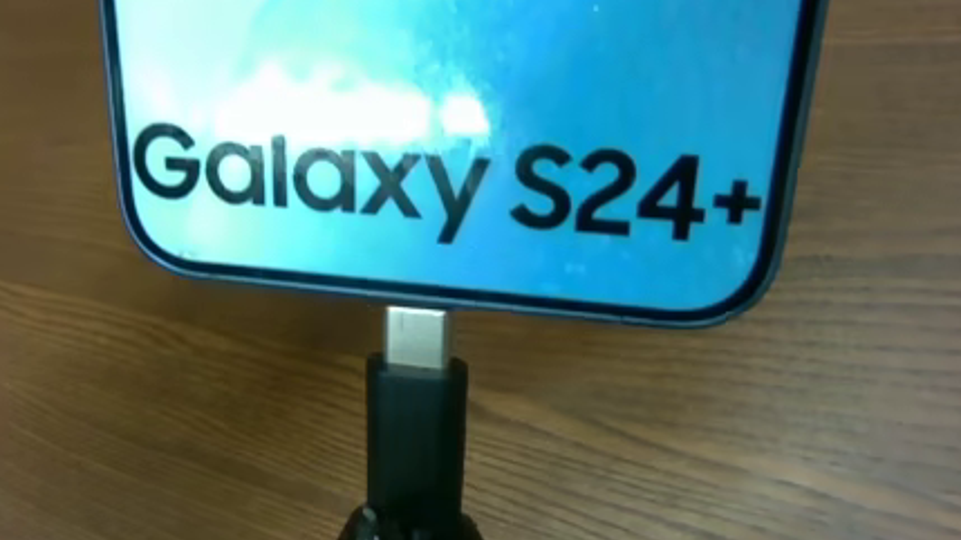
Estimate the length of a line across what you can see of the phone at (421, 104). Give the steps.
Real size ~ 7.0 cm
Edges: (110, 104), (807, 104)
Size in the image = 807 - 110 = 697 px
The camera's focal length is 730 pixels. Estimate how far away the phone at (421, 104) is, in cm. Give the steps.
Depth = focal length * real size / size in the image = 730 * 7.0 / 697 = 7.3 cm
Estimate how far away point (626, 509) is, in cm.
32.8
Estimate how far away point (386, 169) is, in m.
0.075
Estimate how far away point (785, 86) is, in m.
0.066
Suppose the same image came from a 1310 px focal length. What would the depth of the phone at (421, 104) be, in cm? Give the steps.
Depth = focal length * real size / size in the image = 1310 * 7.0 / 697 = 13.2 cm
